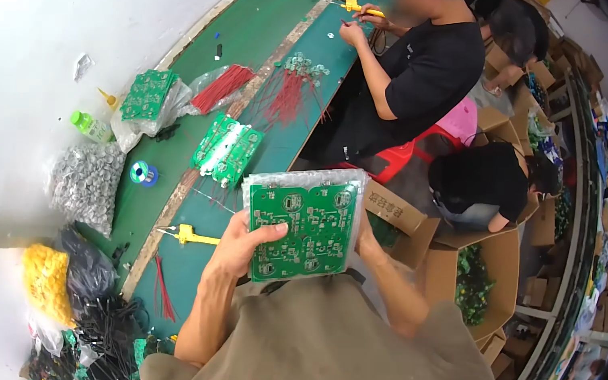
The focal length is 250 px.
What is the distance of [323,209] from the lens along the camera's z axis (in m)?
0.323

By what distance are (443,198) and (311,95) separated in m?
0.902

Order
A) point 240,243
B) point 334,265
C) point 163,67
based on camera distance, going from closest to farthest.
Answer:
1. point 240,243
2. point 334,265
3. point 163,67

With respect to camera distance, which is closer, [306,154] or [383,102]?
[383,102]

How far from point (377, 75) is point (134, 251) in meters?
0.853

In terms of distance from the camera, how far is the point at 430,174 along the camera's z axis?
120.6 centimetres

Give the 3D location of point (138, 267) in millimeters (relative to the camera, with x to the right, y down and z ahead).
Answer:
(-479, 236, 581)

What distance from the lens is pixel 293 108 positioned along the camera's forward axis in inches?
27.25

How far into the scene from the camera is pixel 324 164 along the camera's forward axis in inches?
34.95

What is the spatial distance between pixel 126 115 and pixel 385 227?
136.1 cm

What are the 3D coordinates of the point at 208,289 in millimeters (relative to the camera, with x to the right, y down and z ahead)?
(-131, 141, 309)

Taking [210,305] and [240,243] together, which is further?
[210,305]

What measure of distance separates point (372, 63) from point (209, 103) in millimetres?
487

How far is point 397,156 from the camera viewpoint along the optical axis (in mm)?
994

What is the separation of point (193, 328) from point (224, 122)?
508 mm

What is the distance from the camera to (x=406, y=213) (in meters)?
1.246

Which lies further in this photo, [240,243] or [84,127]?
[84,127]

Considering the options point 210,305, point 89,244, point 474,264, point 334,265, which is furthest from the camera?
point 474,264

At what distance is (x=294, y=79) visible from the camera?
69.8cm

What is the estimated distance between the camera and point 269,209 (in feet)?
0.990

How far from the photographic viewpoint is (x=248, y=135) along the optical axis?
0.624 m

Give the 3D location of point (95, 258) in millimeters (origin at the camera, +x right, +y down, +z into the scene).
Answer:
(-627, 219, 532)

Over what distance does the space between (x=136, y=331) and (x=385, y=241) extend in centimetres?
135.0
